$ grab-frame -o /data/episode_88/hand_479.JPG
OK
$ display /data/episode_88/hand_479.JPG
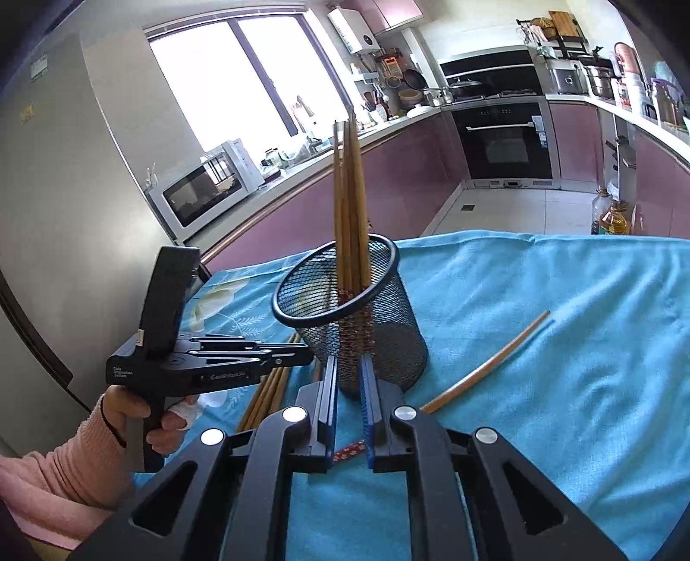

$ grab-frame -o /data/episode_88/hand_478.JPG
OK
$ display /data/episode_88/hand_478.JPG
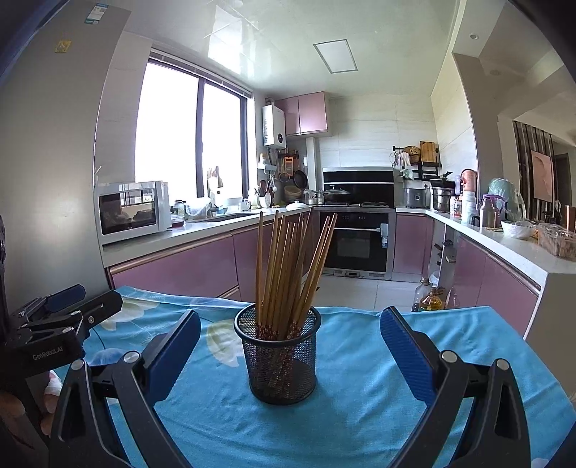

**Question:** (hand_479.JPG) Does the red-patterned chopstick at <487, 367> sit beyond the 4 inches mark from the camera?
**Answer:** yes

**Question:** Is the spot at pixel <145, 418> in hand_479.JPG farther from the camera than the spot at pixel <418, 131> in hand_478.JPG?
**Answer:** no

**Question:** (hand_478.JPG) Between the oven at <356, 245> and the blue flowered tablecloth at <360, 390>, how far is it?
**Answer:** about 87.8 inches

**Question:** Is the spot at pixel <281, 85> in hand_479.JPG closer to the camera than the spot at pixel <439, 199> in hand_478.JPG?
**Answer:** yes

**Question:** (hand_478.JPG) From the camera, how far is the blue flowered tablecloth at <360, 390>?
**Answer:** about 8.0 inches

